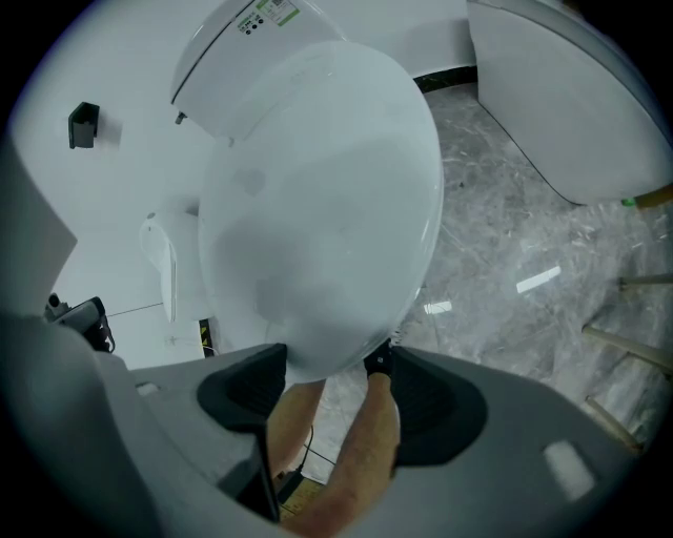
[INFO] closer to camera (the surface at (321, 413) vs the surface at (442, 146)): the surface at (442, 146)
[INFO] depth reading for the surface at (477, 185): 37.3 cm
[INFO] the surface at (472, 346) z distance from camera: 36.2 cm
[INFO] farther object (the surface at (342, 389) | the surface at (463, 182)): the surface at (342, 389)
